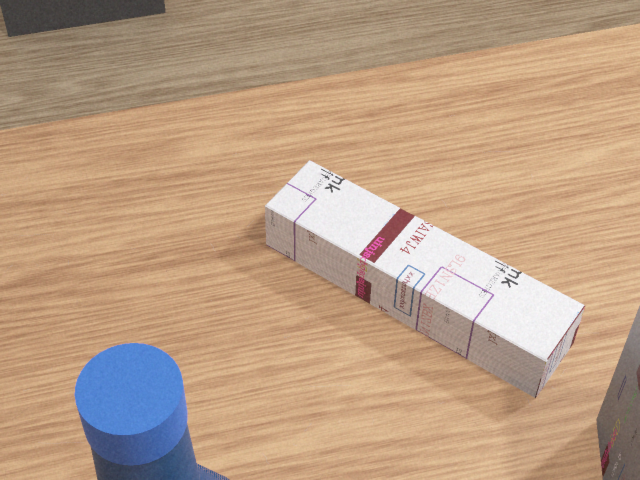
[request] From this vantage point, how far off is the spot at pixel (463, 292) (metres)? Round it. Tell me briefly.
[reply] About 0.67m from the camera.
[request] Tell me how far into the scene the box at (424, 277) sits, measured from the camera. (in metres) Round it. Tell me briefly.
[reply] About 0.68m.
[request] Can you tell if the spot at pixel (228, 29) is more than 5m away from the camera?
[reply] no
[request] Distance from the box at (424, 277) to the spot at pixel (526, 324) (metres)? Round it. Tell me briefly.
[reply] Around 0.06m.
